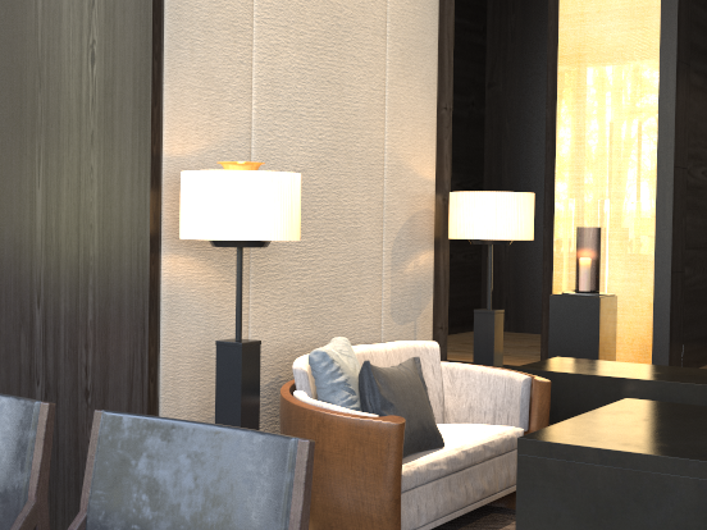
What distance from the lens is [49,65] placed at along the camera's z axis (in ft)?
12.4

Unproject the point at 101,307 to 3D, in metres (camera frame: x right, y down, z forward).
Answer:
(-0.82, 0.14, 3.67)

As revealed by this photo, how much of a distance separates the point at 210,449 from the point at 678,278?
7848 mm

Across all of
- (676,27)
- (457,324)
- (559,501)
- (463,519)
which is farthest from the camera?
(457,324)

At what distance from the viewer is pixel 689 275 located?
31.2ft

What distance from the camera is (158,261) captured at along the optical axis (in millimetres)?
3635

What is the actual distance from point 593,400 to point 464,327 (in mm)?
7627

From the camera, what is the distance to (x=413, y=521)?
3.86 m

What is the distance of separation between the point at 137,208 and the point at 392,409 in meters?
1.10

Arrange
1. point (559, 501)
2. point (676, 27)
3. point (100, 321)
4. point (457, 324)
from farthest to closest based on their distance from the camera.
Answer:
1. point (457, 324)
2. point (676, 27)
3. point (100, 321)
4. point (559, 501)

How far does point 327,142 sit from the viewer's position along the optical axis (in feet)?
14.7

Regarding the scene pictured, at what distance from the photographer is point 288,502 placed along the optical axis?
69.4 inches

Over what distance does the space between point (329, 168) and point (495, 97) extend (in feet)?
28.6

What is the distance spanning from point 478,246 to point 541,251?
718 mm

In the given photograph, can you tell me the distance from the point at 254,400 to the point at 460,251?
916cm

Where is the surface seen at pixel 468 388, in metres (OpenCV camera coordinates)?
(0.48, 0.52, 4.81)

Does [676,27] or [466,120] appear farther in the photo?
[466,120]

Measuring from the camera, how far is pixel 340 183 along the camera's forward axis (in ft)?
15.0

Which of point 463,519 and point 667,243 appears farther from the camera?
point 667,243

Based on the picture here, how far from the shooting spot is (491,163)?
12950 millimetres

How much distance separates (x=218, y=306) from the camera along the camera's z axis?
3910 millimetres

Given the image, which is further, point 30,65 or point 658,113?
point 658,113

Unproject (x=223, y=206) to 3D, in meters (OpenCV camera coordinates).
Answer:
(-0.38, -0.17, 3.33)
